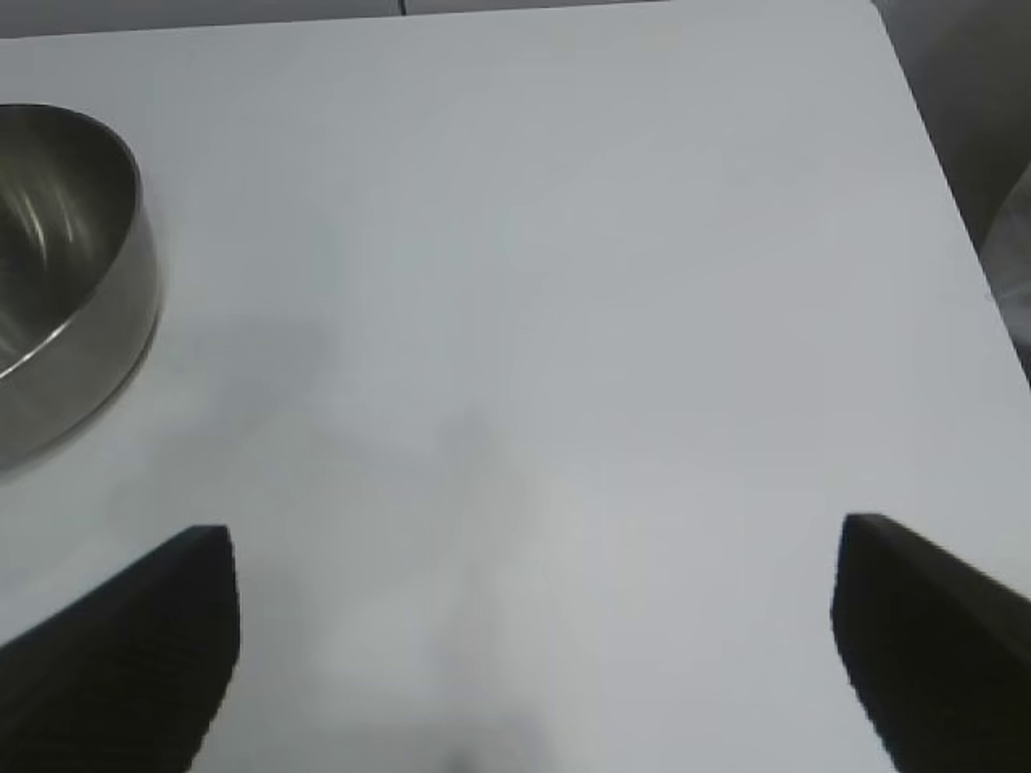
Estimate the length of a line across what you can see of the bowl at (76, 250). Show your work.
Physical size ≈ 15.6 cm
Edge pixels: (78, 115), (78, 424)
Size in pixels = 424 - 115 = 309 px
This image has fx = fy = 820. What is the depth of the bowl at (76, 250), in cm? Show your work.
Depth = focal length · physical size / size in pixels = 820 · 15.6 / 309 = 41.4 cm
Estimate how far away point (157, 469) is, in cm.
38.1
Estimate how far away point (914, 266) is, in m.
0.447
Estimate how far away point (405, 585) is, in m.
0.344
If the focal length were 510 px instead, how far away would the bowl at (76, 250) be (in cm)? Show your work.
Depth = focal length · physical size / size in pixels = 510 · 15.6 / 309 = 25.7 cm
